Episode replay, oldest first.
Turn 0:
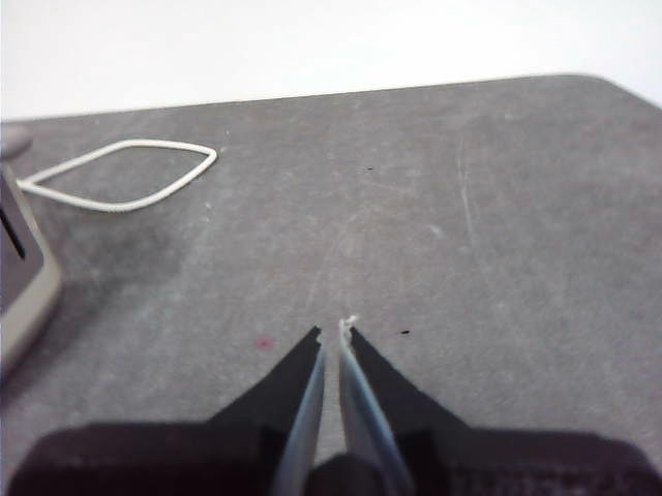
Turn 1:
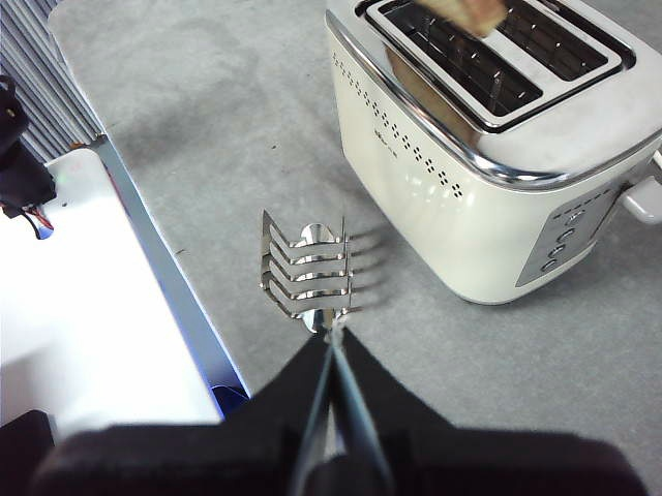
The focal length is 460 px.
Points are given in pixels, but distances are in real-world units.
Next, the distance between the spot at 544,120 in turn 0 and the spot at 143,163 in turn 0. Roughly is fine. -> Just about 19 inches.
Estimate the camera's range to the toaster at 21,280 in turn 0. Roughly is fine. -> The toaster at 21,280 in turn 0 sits about 11 inches away.
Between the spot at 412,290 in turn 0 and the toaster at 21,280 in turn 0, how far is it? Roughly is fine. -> Approximately 10 inches.
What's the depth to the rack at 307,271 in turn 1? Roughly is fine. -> Close to 17 inches.
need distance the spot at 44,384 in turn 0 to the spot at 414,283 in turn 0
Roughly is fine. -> Roughly 9 inches in a straight line.
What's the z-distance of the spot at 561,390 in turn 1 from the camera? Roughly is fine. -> About 14 inches from the camera.
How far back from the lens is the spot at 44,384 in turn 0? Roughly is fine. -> Around 11 inches.
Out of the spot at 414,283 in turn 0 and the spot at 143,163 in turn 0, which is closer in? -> Pretty sure it's the spot at 414,283 in turn 0.
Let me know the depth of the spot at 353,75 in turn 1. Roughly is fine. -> That's 14 inches.
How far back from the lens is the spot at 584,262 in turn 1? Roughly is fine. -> About 16 inches.
